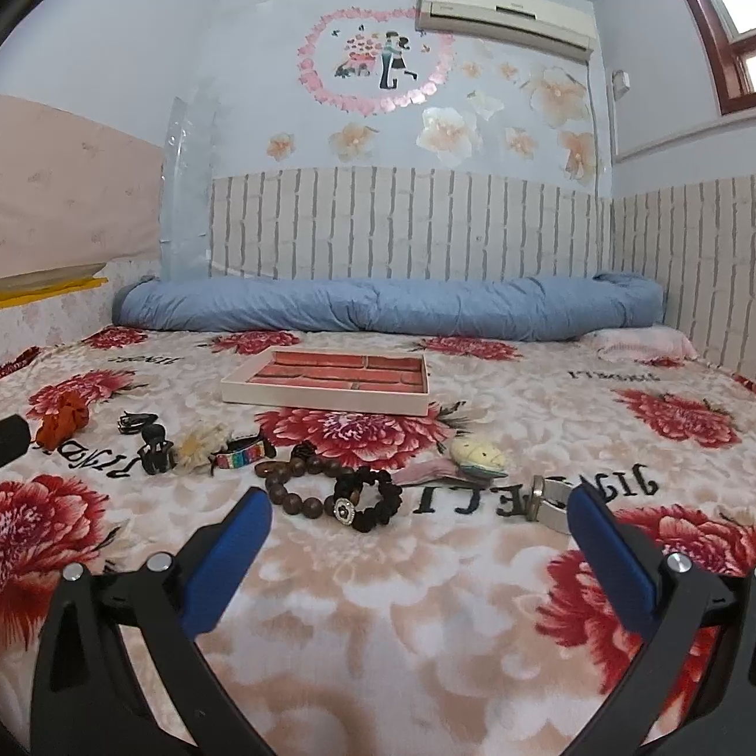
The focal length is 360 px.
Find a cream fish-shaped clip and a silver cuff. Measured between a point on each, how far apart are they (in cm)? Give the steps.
Cream fish-shaped clip: pixel (475, 455), depth ≈ 35.0 cm
Silver cuff: pixel (547, 494), depth ≈ 30.8 cm
Gap across the image ≈ 7.1 cm
Depth gap = 35.0 − 30.8 = 4.2 cm
Straight-line distance = √(gap across the image² + depth gap²) = √(7.1² + 4.2²) = 8.2 cm
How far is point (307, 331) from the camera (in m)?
1.048
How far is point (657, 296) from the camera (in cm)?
101.2
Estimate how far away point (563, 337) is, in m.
1.073
